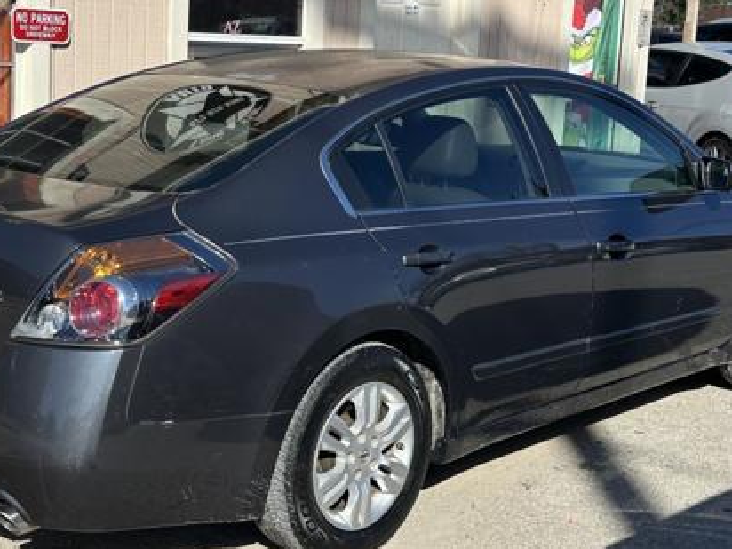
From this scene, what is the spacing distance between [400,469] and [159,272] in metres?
1.17

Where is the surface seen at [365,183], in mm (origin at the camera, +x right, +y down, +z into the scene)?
(-3, -296, 3979)

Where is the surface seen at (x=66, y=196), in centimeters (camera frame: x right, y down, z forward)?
(-91, -24, 366)

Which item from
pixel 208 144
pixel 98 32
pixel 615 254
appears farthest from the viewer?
pixel 98 32

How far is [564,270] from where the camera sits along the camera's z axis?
450 centimetres

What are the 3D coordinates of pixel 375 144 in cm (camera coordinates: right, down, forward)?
(3, -43, 408)

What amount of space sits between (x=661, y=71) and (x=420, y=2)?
426 centimetres

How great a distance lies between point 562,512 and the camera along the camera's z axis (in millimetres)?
4472

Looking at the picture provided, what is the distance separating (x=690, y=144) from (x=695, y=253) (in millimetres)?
534

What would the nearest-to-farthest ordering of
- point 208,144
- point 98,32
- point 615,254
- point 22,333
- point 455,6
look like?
point 22,333 → point 208,144 → point 615,254 → point 98,32 → point 455,6

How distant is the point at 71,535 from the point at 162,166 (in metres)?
1.30

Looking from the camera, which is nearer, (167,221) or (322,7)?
(167,221)

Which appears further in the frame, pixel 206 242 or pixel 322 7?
pixel 322 7

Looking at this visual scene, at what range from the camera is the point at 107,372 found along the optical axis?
3.24m

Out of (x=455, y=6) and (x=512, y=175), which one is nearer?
(x=512, y=175)

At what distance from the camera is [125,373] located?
3256 millimetres

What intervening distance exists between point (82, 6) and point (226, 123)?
278 cm

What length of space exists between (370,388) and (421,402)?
10.0 inches

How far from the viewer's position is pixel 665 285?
5.00 metres

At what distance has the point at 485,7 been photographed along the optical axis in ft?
28.7

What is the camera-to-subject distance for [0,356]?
3.32 meters

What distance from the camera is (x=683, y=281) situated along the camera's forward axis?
5098 mm

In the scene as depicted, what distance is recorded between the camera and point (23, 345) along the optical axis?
3.28 m
